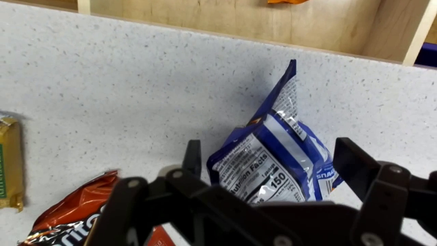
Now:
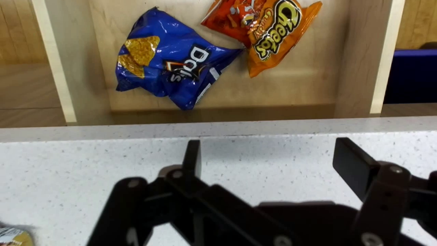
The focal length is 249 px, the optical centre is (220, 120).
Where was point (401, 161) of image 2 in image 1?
[434, 107]
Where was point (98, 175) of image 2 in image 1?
[111, 65]
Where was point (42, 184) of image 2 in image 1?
[44, 64]
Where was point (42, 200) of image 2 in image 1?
[41, 85]
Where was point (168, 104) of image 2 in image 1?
hidden
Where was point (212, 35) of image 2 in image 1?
out of view
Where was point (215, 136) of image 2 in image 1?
[250, 41]
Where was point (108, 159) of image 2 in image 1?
[126, 47]
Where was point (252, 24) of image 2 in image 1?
out of view
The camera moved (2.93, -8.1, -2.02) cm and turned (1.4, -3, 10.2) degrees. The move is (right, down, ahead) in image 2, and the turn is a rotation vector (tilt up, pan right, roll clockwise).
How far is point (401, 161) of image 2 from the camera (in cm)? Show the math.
Match in image 1: (434, 107)
Lens distortion: small
Without the rotation = (434, 107) rotated by (-1.4, 3, -10.2) degrees = (451, 72)
Parallax in y = 72 − 161 = -89 px
Pixels from centre = 72 − 120 = -48 px
Depth = (focal length × move down − pixels from centre × move ahead) / parallax = (249 × (-8.1) − (-48) × (-2.02)) / (-89) = (-2016.9 − 96.96) / (-89) = -2113.86 / (-89) = 23.8 cm
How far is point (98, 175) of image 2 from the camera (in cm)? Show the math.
Match in image 1: (111, 65)
Lens distortion: small
Without the rotation = (111, 65) rotated by (-1.4, 3, -10.2) degrees = (119, 91)
Parallax in y = 91 − 175 = -84 px
Pixels from centre = 91 − 120 = -29 px
Depth = (focal length × move down − pixels from centre × move ahead) / parallax = (249 × (-8.1) − (-29) × (-2.02)) / (-84) = (-2016.9 − 58.58) / (-84) = -2075.48 / (-84) = 24.7 cm
